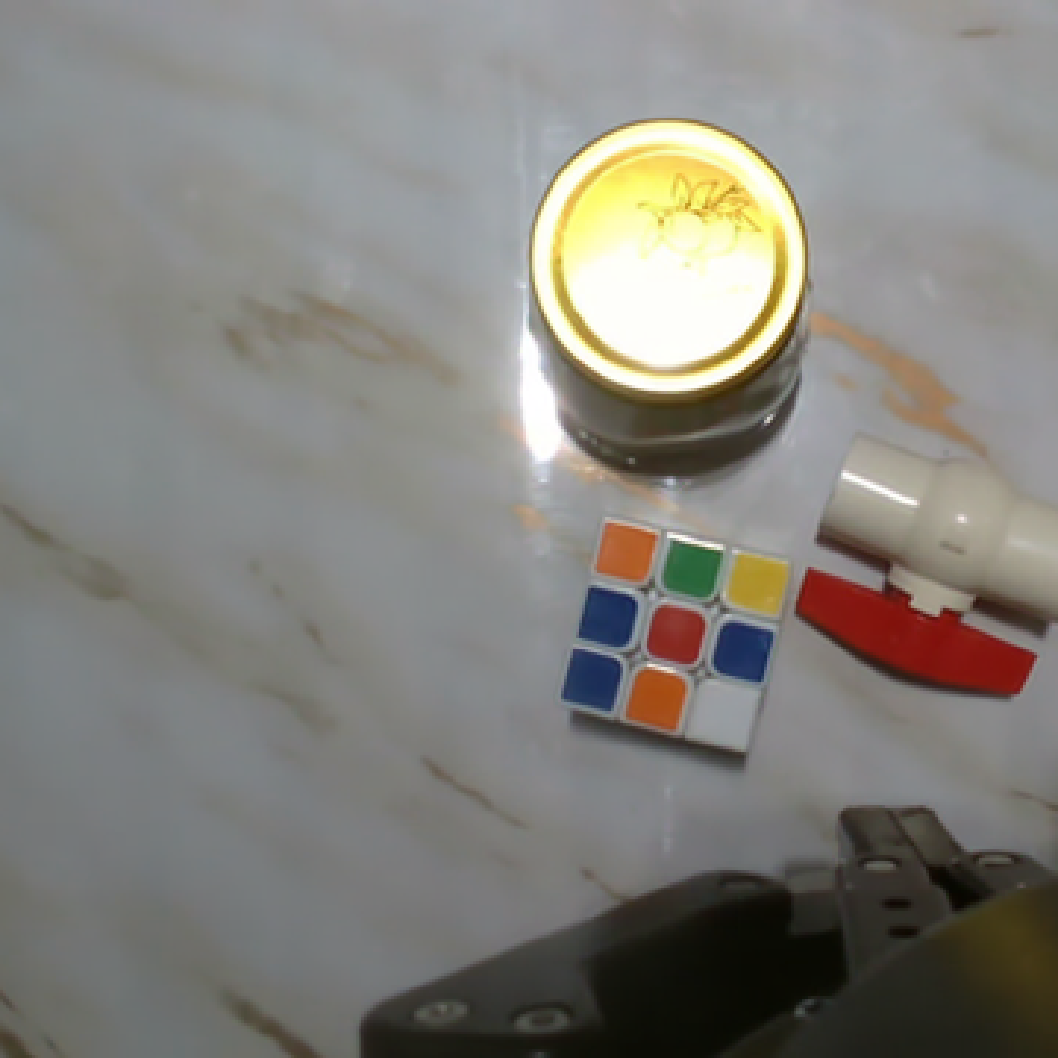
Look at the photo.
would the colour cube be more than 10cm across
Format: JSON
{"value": false}
